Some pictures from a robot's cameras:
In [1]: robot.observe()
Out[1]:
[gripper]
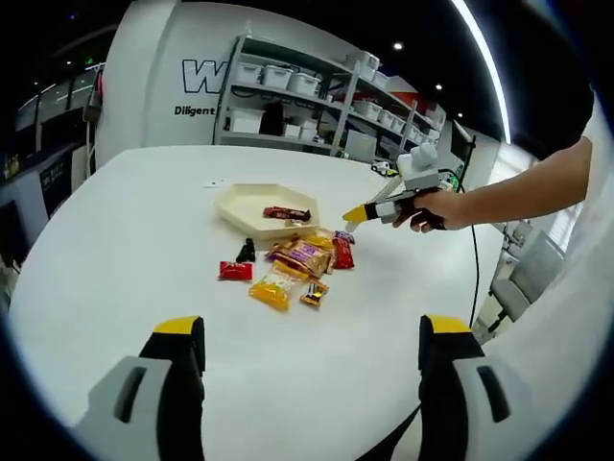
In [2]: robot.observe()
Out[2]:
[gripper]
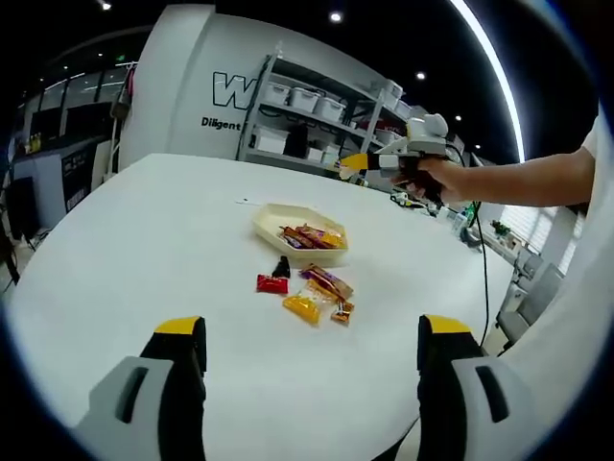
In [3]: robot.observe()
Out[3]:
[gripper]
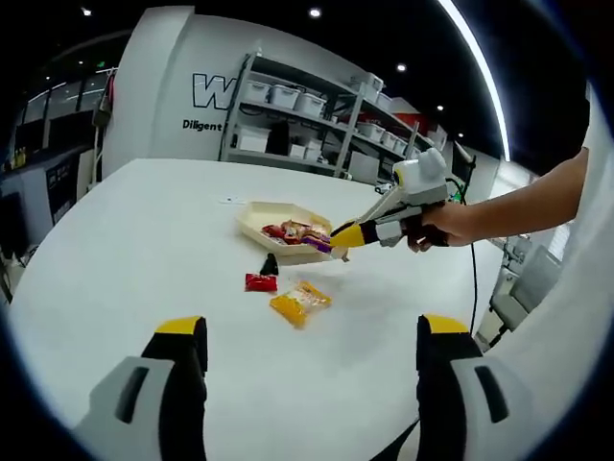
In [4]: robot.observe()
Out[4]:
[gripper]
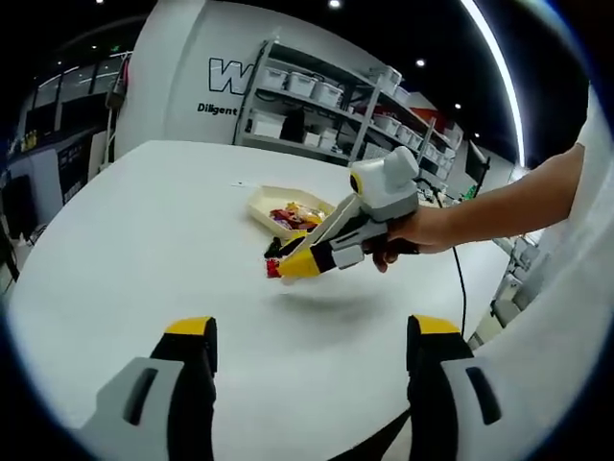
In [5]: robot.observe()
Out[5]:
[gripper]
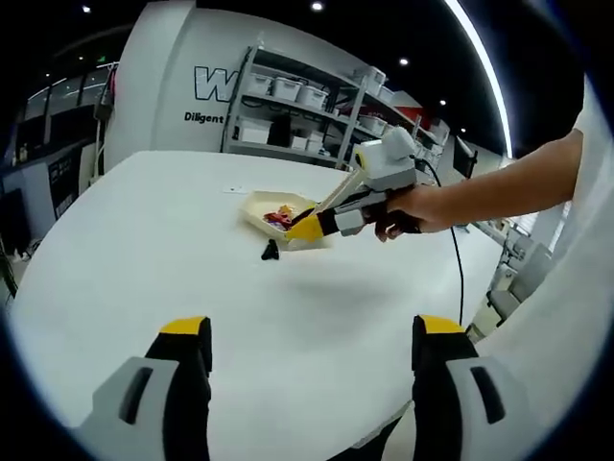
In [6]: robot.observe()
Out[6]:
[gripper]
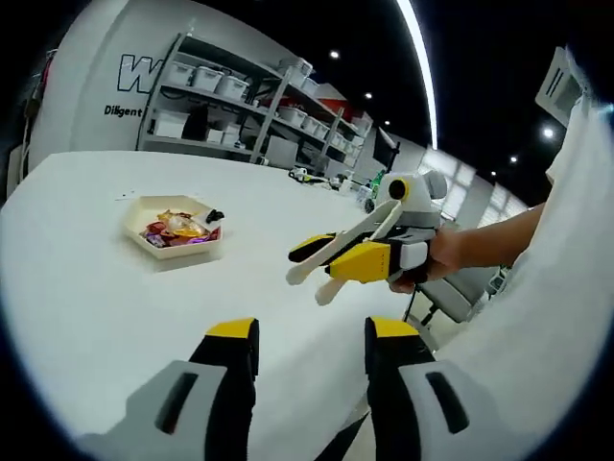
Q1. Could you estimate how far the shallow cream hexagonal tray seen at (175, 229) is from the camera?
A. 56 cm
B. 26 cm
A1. B. 26 cm

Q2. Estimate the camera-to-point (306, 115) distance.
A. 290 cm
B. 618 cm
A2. A. 290 cm

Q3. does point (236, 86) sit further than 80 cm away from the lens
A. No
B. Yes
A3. B. Yes

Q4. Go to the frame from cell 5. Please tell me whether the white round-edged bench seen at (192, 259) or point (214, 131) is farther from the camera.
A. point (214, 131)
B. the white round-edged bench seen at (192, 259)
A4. A. point (214, 131)

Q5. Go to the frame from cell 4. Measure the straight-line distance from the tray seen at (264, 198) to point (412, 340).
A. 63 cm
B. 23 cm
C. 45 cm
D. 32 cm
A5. C. 45 cm

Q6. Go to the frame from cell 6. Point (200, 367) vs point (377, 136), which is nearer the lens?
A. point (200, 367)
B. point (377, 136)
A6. A. point (200, 367)

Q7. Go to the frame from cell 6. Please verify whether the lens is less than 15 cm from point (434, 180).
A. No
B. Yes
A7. A. No

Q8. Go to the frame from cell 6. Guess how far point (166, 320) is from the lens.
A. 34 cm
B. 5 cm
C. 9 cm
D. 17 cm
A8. D. 17 cm

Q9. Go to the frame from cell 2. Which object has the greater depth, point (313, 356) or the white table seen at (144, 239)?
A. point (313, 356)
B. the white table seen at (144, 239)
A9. B. the white table seen at (144, 239)

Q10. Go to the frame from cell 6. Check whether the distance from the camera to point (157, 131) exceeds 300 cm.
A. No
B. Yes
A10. A. No

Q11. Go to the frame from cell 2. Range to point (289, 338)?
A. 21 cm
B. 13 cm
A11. A. 21 cm

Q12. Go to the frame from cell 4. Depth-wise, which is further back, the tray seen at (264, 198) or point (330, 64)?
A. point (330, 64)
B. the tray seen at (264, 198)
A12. A. point (330, 64)

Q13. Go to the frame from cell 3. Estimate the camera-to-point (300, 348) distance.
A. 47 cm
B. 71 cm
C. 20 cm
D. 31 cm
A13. C. 20 cm

